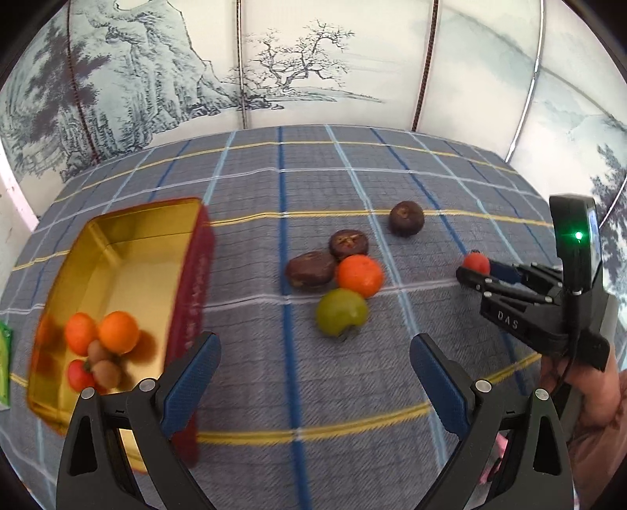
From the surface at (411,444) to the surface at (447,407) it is 4.0 inches.
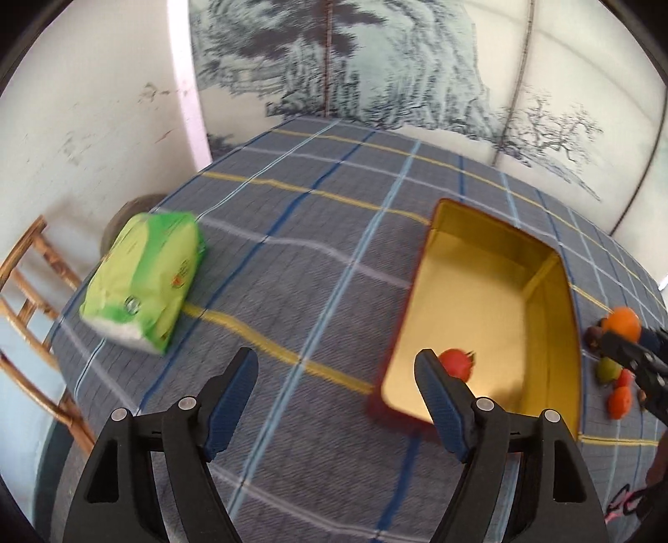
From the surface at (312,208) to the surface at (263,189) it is 3.4 inches.
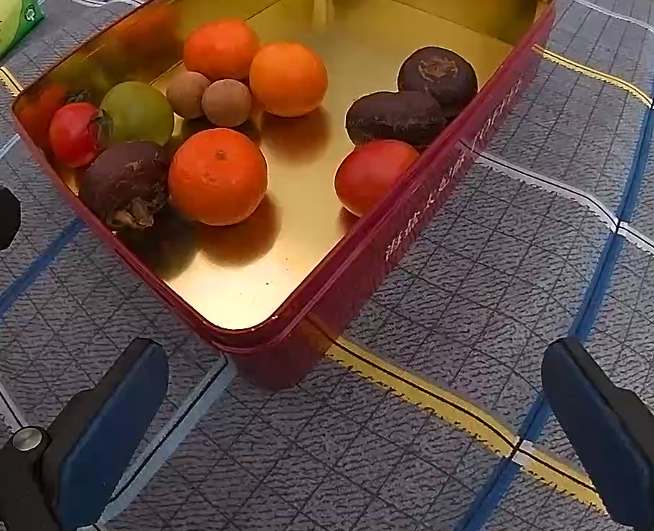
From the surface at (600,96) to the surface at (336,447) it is 9.0 inches.
